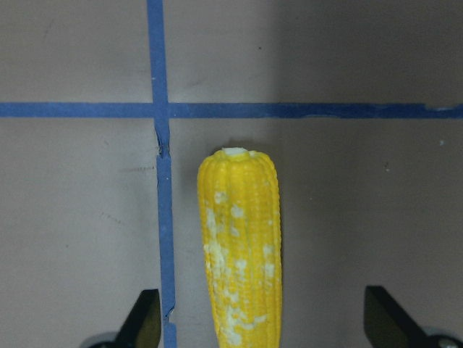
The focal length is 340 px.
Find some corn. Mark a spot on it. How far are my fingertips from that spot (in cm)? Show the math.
Where the fingertips would meet: at (259, 295), depth ~ 16.0 cm
Corn: at (239, 199), depth ~ 18.6 cm
Ahead = object depth - fingertip depth = 18.6 - 16.0 = 2.6 cm
Right of the fingertips ~ -0.9 cm
Down from the fingertips ~ -4.4 cm
Total distance = sqrt(ahead**2 + right**2 + down**2) = sqrt(2.6**2 + (-0.9)**2 + (-4.4)**2) = 5.2 cm
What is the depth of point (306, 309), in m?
0.252
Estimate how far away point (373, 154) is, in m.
0.226
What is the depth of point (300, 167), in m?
0.228
